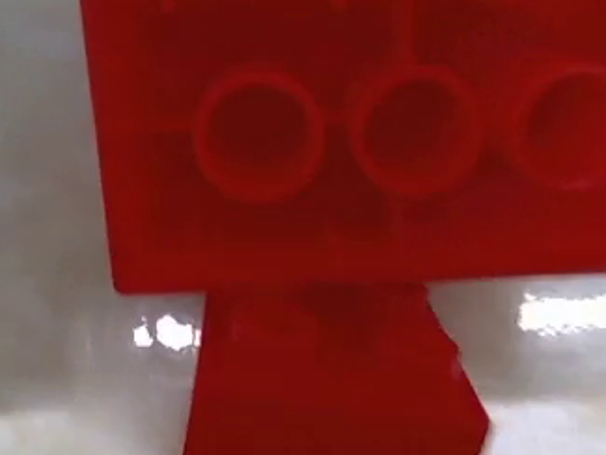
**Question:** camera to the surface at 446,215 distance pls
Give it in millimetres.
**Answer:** about 78 millimetres

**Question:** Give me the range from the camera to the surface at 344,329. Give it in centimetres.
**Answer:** about 8.2 centimetres

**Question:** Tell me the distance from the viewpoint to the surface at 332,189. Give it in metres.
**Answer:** about 0.076 metres

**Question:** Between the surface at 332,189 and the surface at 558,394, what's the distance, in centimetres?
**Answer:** about 5.9 centimetres

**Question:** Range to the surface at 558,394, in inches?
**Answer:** about 4.4 inches

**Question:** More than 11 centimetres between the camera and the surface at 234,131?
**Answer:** nope

